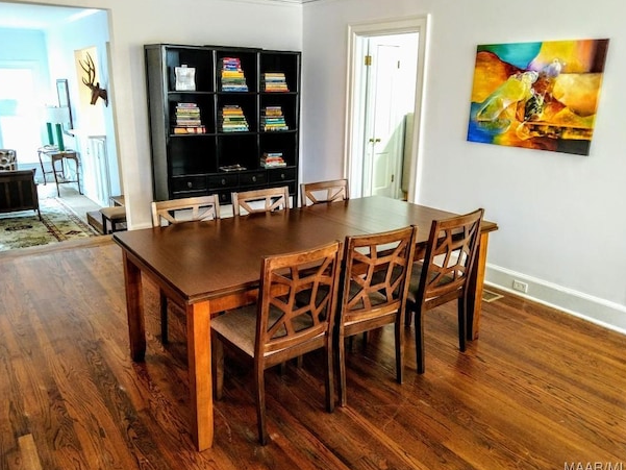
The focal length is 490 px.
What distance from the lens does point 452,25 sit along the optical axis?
12.6 feet

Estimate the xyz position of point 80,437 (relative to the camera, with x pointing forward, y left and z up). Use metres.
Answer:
(2.17, 1.04, -0.91)

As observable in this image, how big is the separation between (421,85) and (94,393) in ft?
11.0

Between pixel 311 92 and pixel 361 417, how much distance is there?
3.98 meters

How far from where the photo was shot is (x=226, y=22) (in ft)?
16.1

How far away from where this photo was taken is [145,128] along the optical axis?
4.69m

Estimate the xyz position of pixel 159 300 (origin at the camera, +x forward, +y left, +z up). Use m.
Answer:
(3.24, 1.02, -0.44)

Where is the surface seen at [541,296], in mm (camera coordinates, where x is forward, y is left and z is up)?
(3638, -1694, -456)

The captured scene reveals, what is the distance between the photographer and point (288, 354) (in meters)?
2.17

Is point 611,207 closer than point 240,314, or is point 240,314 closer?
point 240,314

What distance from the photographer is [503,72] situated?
139 inches

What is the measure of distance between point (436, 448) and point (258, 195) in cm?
181

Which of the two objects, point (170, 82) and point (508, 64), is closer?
point (508, 64)

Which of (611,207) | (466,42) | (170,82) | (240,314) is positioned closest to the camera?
(240,314)

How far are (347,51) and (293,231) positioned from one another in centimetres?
286

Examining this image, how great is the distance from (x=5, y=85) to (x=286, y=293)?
375 inches

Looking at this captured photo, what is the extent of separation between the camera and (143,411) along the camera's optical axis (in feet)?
7.71

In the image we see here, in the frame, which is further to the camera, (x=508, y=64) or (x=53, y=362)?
(x=508, y=64)

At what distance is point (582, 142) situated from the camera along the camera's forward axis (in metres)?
3.20

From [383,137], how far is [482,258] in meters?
2.87

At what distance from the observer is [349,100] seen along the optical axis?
496cm

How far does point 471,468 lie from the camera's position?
6.69 ft

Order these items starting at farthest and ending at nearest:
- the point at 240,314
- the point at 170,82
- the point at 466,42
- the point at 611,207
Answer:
the point at 170,82 > the point at 466,42 > the point at 611,207 > the point at 240,314
